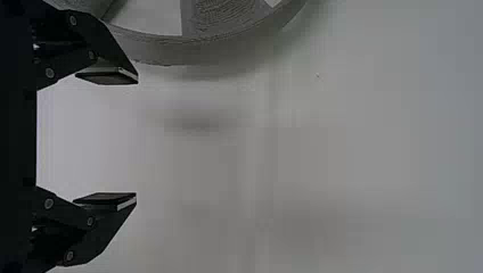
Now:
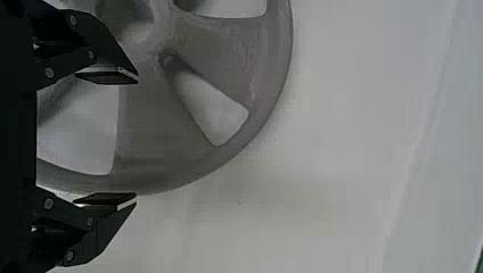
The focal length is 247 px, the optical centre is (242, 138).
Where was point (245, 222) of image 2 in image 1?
[331, 100]
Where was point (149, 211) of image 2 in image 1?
[227, 100]
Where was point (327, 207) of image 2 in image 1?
[419, 73]
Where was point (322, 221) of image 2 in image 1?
[419, 89]
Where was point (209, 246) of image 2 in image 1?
[298, 131]
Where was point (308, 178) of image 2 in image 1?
[386, 43]
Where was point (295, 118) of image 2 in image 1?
out of view
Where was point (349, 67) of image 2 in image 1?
out of view
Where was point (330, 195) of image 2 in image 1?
[418, 59]
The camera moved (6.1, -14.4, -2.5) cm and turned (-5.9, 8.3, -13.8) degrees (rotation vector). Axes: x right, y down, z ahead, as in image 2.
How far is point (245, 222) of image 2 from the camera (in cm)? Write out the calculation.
Same point in image 1: (331, 100)
Lens distortion: small
With the camera's turn undone = (331, 100) rotated by (5.9, -8.3, 13.8) degrees = (303, 94)
Shift in y = 94 − 222 = -128 px
Pixels from centre = 94 − 138 = -44 px
Depth = (focal length × move down − pixels from centre × move ahead) ÷ shift = (247 × (-14.4) − (-44) × (-2.5)) ÷ (-128) = (-3556.8 − 110) ÷ (-128) = -3666.8 ÷ (-128) = 28.6 cm
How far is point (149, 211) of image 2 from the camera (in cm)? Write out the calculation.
Same point in image 1: (227, 100)
Lens distortion: small
With the camera's turn undone = (227, 100) rotated by (5.9, -8.3, 13.8) degrees = (203, 66)
Shift in y = 66 − 211 = -145 px
Pixels from centre = 66 − 138 = -72 px
Depth = (focal length × move down − pixels from centre × move ahead) ÷ shift = (247 × (-14.4) − (-72) × (-2.5)) ÷ (-145) = (-3556.8 − 180) ÷ (-145) = -3736.8 ÷ (-145) = 25.8 cm
